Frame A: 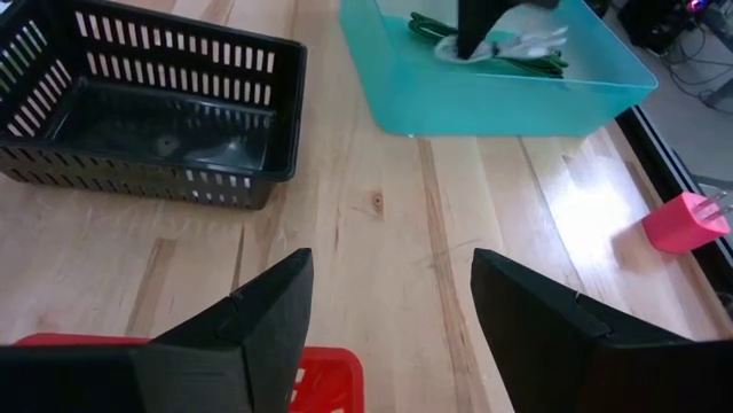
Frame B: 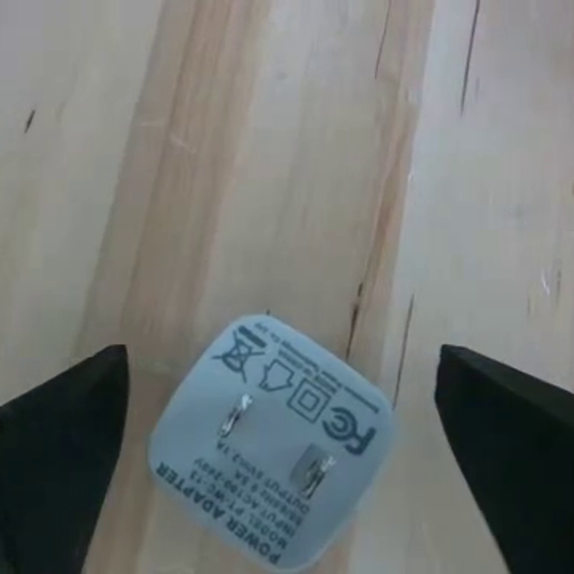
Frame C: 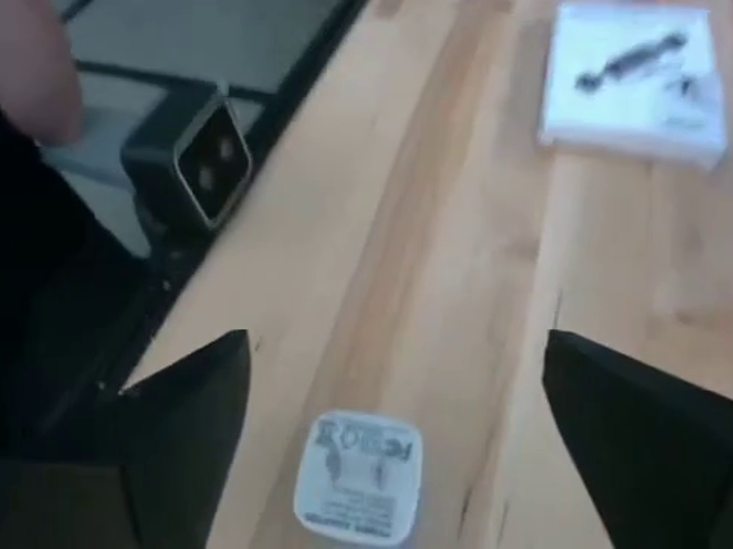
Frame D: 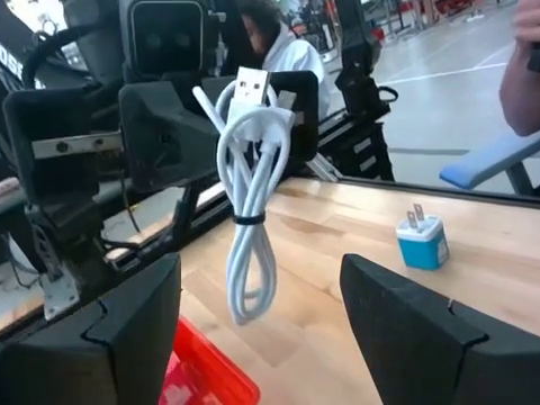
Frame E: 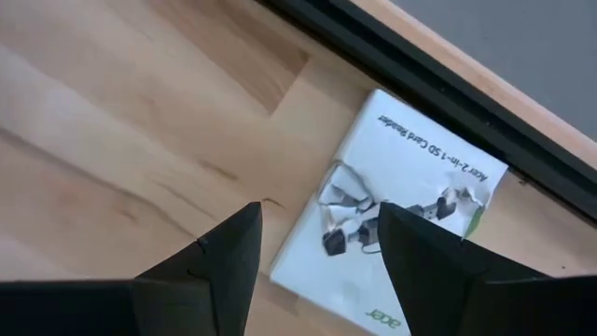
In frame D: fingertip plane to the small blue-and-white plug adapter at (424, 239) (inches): 7
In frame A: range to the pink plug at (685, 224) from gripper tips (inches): 12
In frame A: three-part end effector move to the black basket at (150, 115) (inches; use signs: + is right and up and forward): (-6, 1, 6)
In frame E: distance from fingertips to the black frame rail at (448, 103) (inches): 4
